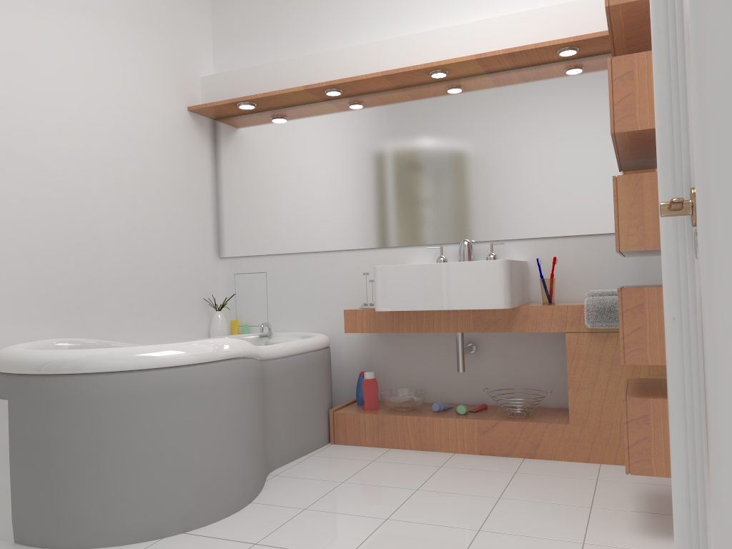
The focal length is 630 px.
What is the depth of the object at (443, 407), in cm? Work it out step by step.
Edge pixels: (431, 408), (454, 406)
True size ≈ 11.8 cm
Apparent size = sqrt((454 - 431)^2 + (408 - 406)^2) = 23 px
Depth = focal length * true size / apparent size = 630 * 11.8 / 23 = 323.2 cm
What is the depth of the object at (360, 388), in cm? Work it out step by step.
Edge pixels: (360, 372), (359, 405)
True size ≈ 18.4 cm
Apparent size = sqrt((360 - 359)^2 + (405 - 372)^2) = 33 px
Depth = focal length * true size / apparent size = 630 * 18.4 / 33 = 351.3 cm
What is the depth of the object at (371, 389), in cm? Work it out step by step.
Edge pixels: (369, 371), (370, 410)
True size ≈ 20.6 cm
Apparent size = sqrt((370 - 369)^2 + (410 - 371)^2) = 39 px
Depth = focal length * true size / apparent size = 630 * 20.6 / 39 = 332.8 cm
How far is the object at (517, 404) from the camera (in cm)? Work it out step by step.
Edge pixels: (484, 391), (551, 391)
True size ≈ 32.8 cm
Apparent size = 551 - 484 = 67 px
Depth = focal length * true size / apparent size = 630 * 32.8 / 67 = 308.4 cm
